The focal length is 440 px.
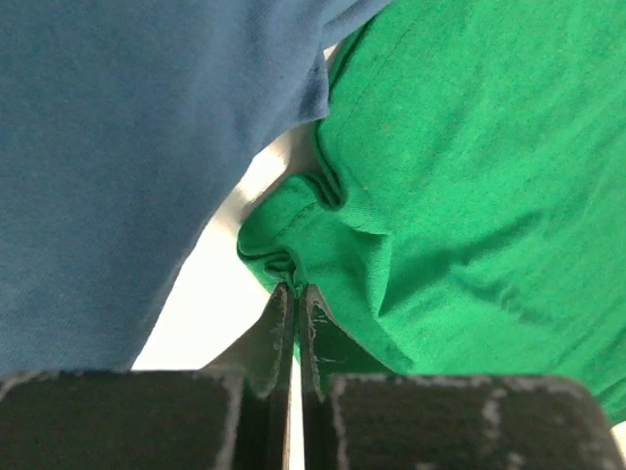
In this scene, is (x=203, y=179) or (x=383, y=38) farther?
(x=383, y=38)

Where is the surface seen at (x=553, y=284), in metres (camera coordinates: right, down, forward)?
(0.154, 0.032, 0.281)

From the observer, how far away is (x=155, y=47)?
3.15 inches

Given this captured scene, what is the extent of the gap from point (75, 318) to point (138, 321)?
1.4 cm

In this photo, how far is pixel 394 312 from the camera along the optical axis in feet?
0.696

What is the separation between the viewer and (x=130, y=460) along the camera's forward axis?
0.029 meters

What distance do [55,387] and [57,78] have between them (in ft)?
0.207

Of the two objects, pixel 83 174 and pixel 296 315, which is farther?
pixel 296 315

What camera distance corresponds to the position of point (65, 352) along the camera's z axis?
10.0 cm

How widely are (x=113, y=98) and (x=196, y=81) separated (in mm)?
16

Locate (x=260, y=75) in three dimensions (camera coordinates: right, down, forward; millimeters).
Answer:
(-12, -35, 97)

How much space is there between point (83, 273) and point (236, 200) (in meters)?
0.069

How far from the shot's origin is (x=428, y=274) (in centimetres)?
22.0

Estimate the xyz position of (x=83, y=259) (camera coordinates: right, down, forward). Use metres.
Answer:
(-0.049, 0.005, 0.092)

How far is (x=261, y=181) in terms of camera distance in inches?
6.17

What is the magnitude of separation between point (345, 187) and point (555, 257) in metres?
0.172

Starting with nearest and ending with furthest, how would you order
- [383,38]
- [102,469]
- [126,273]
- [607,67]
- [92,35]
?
[102,469]
[92,35]
[126,273]
[383,38]
[607,67]

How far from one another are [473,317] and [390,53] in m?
0.159

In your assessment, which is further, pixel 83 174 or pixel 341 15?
pixel 341 15

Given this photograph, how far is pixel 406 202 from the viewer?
0.630ft

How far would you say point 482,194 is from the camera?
0.708ft

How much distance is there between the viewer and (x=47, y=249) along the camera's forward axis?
0.088 m

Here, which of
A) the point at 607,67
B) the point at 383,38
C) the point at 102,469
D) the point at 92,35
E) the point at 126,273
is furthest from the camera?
the point at 607,67
